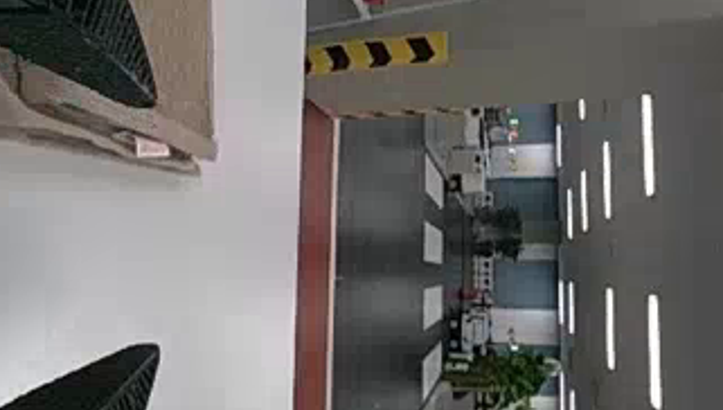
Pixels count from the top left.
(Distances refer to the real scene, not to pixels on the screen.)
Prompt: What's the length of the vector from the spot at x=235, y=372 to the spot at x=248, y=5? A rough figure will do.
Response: A string stretched from the spot at x=235, y=372 to the spot at x=248, y=5 would measure 0.3 m.

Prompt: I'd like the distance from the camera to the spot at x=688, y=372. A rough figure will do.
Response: The depth of the spot at x=688, y=372 is 4.6 m.

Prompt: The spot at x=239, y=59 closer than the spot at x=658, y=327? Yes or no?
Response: yes

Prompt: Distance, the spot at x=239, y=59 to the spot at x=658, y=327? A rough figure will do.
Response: The distance of the spot at x=239, y=59 from the spot at x=658, y=327 is about 6.3 m.

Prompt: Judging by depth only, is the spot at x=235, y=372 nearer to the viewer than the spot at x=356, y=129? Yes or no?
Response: yes

